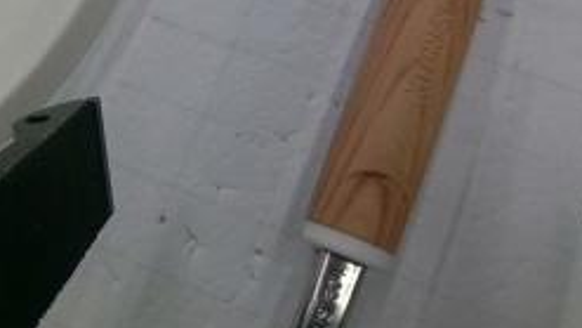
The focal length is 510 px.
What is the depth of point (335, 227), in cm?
10.3
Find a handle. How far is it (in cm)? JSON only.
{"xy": [415, 57], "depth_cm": 11.2}
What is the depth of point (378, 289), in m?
0.119
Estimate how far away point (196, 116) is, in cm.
13.1
